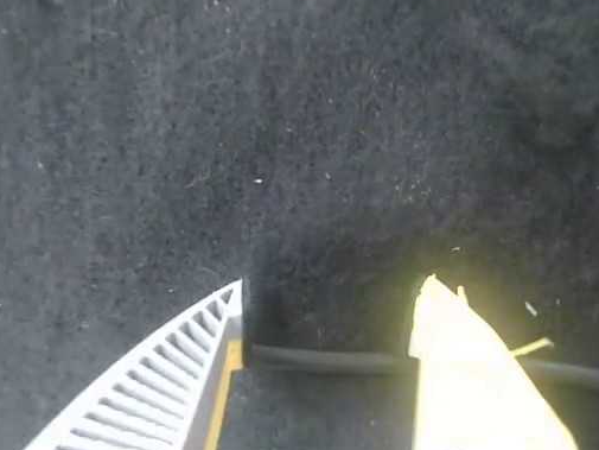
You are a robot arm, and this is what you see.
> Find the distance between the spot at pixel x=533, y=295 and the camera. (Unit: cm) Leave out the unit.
12.0
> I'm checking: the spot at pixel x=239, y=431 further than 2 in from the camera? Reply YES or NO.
YES.
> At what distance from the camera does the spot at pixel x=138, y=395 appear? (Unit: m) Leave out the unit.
0.090
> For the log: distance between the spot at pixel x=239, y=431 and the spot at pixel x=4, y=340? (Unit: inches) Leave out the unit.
2.5
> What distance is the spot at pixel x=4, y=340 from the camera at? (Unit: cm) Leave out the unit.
13.5
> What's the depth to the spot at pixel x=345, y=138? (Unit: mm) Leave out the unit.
123
